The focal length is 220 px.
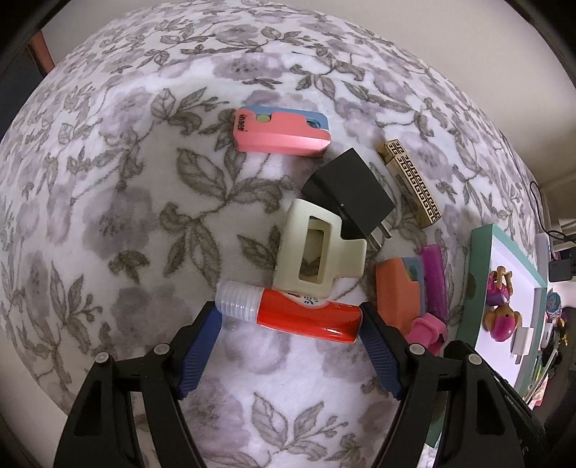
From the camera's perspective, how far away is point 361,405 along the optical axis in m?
0.135

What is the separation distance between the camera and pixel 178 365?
0.067 metres

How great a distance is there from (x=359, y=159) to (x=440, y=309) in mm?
139

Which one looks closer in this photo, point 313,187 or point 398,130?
point 313,187

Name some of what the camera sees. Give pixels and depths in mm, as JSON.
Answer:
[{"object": "floral blanket", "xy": [108, 215], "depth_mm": 129}, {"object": "red glue stick", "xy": [291, 316], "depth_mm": 104}]

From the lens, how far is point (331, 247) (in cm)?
12.8

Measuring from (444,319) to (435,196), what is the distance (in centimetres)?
11.6

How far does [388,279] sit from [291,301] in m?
0.072

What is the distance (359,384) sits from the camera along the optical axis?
0.138 metres

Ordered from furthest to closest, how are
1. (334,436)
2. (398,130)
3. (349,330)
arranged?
(398,130), (334,436), (349,330)

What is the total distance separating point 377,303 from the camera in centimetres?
14.4

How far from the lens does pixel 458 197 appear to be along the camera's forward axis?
18.6 centimetres

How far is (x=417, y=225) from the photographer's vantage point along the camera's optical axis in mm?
169

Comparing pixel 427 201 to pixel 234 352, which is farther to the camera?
pixel 427 201

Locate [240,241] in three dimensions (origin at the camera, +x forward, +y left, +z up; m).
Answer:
(0.143, 0.031, 0.004)

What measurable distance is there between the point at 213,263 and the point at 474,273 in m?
0.235

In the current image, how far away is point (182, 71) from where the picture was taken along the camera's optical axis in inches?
6.16

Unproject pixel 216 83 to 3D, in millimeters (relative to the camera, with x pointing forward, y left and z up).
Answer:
(164, 69, 160)
